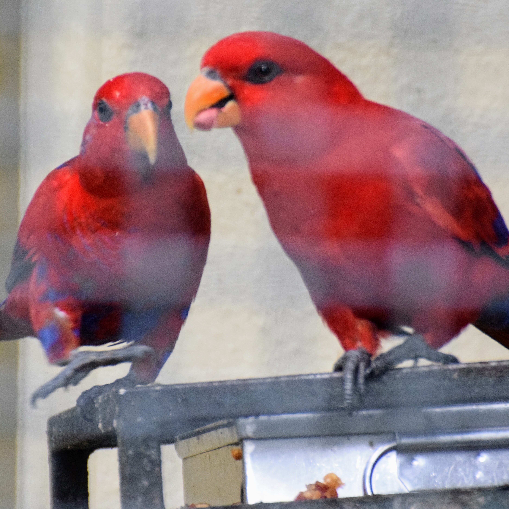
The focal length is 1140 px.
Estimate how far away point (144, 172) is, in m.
0.559
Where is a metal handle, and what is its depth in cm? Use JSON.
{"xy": [477, 444], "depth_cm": 43.2}
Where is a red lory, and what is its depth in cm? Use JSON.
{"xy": [373, 211], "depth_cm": 55.5}
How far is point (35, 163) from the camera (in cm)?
69.1
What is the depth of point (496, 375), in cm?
39.7
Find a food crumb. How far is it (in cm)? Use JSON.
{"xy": [321, 488], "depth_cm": 43.2}
